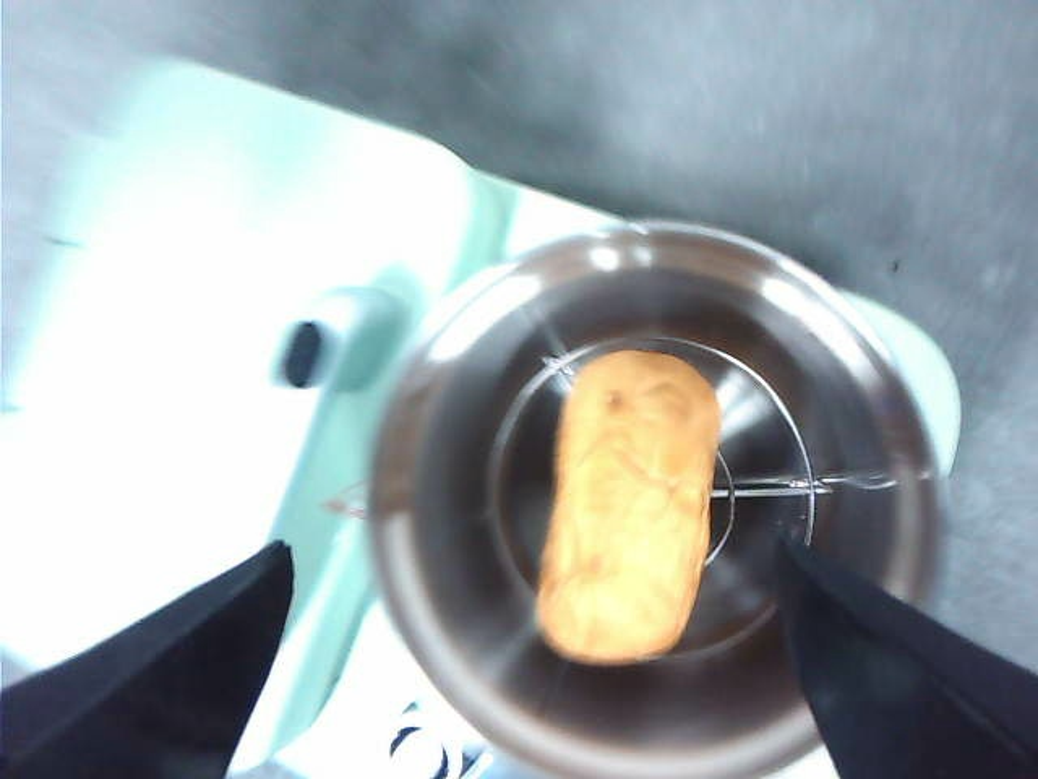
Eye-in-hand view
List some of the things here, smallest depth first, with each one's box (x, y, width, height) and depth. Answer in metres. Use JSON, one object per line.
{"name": "orange bread loaf", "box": [537, 351, 183, 313], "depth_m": 0.197}
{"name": "mint green kitchen scale", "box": [60, 62, 900, 701], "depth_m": 0.272}

